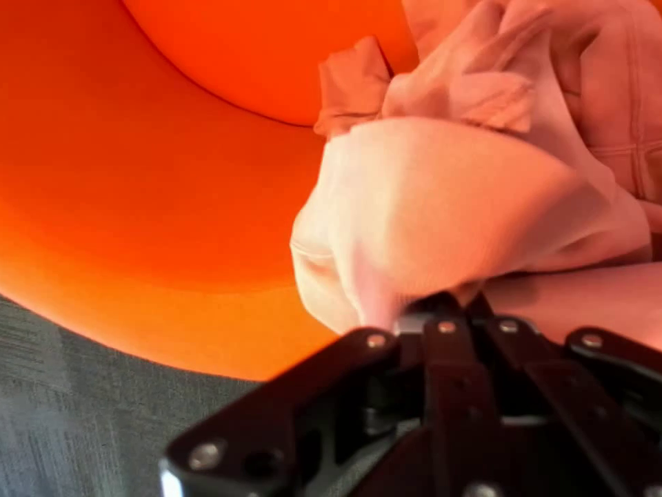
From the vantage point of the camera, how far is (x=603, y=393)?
9.3cm

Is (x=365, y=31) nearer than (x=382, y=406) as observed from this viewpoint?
No

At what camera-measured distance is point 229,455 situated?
8.6 cm

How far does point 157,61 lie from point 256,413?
2.238ft

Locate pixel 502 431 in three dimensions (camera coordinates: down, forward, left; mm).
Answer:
(31, 83, -29)

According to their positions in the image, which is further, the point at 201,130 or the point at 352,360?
the point at 201,130

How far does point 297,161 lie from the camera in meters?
0.622

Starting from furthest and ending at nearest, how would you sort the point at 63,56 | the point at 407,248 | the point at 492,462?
the point at 63,56, the point at 407,248, the point at 492,462

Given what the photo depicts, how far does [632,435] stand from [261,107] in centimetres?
65.9

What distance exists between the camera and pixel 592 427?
83mm

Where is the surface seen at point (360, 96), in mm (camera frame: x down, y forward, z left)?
(-172, 573, -34)

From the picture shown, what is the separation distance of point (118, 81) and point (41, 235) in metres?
0.234

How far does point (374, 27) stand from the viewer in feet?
1.959

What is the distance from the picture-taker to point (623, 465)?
0.072 meters

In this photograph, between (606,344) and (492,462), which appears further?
(606,344)

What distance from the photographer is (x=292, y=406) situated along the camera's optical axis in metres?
0.097

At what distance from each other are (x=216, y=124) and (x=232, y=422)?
598 mm

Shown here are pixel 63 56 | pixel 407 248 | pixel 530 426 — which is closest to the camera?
pixel 530 426

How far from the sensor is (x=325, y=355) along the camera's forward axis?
4.51 inches

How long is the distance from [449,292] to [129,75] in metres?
0.605

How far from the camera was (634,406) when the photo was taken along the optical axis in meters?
0.109

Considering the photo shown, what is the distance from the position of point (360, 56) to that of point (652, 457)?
58.1 cm

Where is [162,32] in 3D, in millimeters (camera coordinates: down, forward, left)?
(-284, 677, 221)
